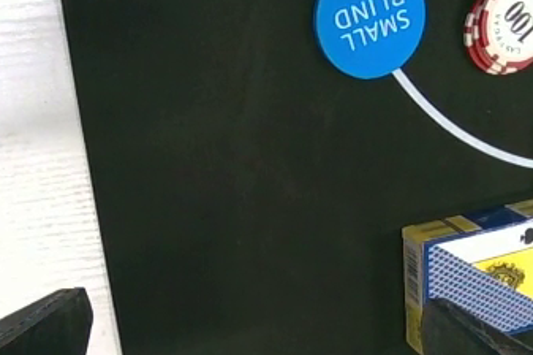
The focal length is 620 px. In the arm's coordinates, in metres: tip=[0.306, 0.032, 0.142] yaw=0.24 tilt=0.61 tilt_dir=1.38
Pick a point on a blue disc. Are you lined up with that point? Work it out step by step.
Blue disc: at (369, 8)
Where the gripper would land if lowered vertically: (180, 179)
Offset right in the image ≈ 0.082 m
Offset up in the image ≈ 0.071 m
Image right, in the arm's axes = (cos(yaw), sin(yaw)) = (cos(0.24), sin(0.24)) = (0.971, 0.238)
Image up, in the arm's axes = (-sin(yaw), cos(yaw)) = (-0.238, 0.971)
Move = offset right × image right + offset up × image up = 0.082 × (0.971, 0.238) + 0.071 × (-0.238, 0.971) = (0.063, 0.088) m
Goal = tip + move = (0.306, 0.032) + (0.063, 0.088) = (0.369, 0.120) m
Distance to move = √(0.063² + 0.088²) = 0.108 m
Lined up (within 0.02 m)? 0.108 ≥ 0.02, so no
